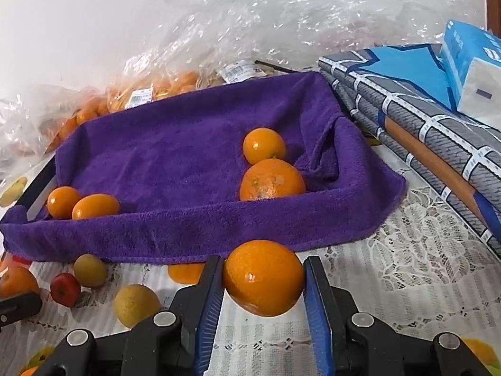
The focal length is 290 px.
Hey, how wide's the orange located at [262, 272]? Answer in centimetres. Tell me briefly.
Around 3.1 cm, I'd say.
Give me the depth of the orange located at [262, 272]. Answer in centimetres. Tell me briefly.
The orange located at [262, 272] sits about 10.4 cm away.
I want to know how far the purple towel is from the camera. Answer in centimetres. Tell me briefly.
Depth: 28.2 cm.
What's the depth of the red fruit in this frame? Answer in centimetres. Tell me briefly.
Estimated at 16.0 cm.
